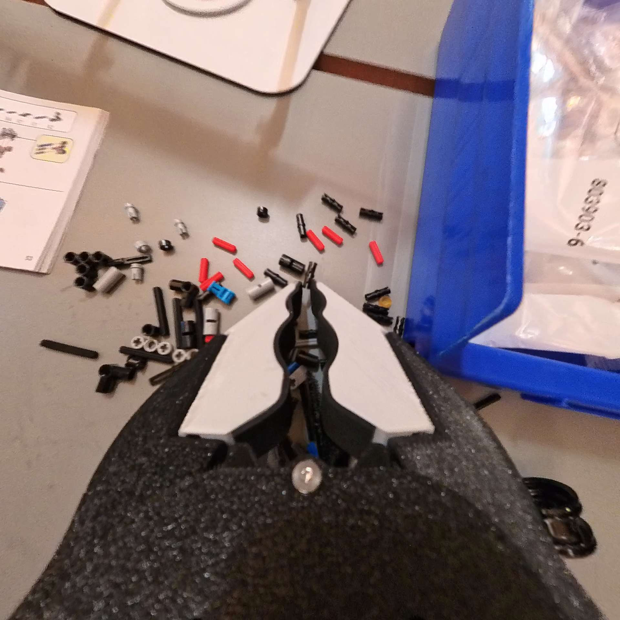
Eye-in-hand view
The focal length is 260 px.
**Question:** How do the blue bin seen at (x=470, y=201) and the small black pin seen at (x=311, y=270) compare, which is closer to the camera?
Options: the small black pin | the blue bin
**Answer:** the blue bin

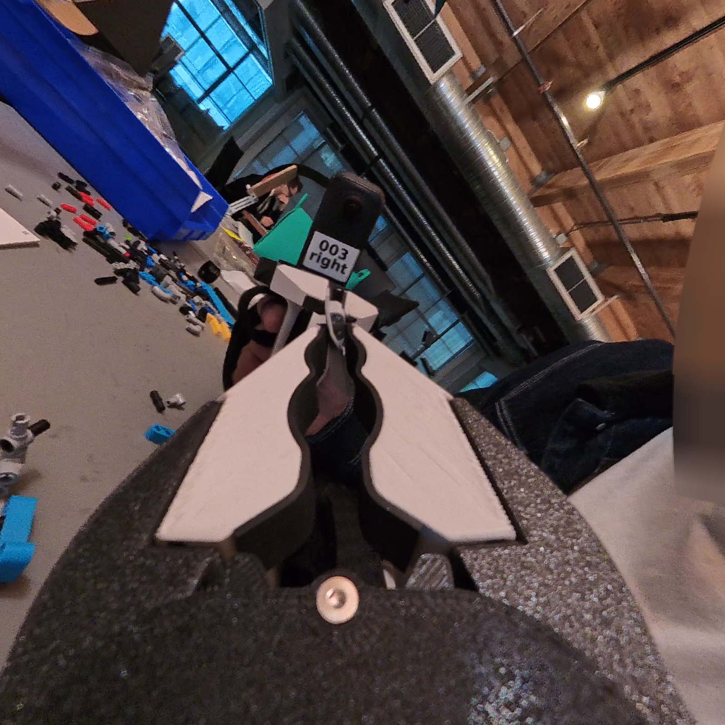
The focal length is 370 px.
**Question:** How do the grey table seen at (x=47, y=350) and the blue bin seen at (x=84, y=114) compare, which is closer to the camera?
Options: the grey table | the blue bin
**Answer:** the grey table

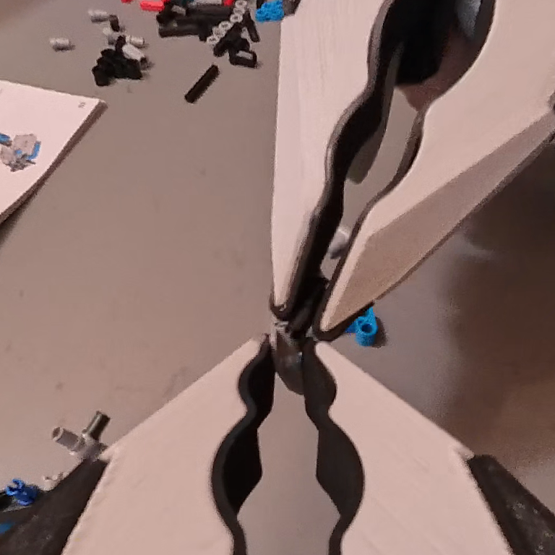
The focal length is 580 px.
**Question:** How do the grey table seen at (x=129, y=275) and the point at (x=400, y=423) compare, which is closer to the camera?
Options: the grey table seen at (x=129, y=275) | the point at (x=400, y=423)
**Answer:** the point at (x=400, y=423)

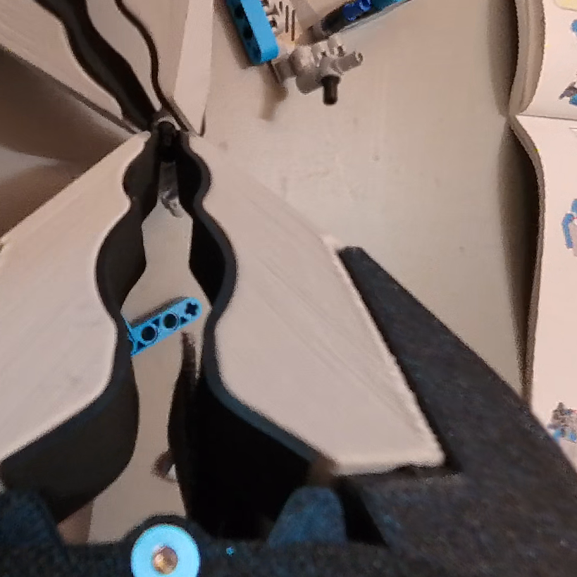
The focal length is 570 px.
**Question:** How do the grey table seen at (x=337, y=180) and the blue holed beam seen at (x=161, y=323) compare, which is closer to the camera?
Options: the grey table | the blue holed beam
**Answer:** the blue holed beam

